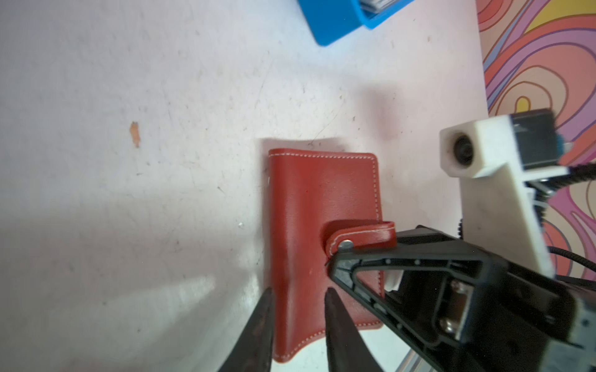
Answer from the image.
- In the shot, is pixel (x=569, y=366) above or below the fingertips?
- In the shot, pixel (x=569, y=366) is below the fingertips.
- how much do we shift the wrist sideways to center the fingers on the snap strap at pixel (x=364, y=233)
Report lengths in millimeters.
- 40 mm to the right or so.
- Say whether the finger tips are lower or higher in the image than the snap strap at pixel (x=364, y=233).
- In the image, the finger tips appear lower than the snap strap at pixel (x=364, y=233).
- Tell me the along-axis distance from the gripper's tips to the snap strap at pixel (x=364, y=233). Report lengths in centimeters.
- 3.7 cm along the approach axis.
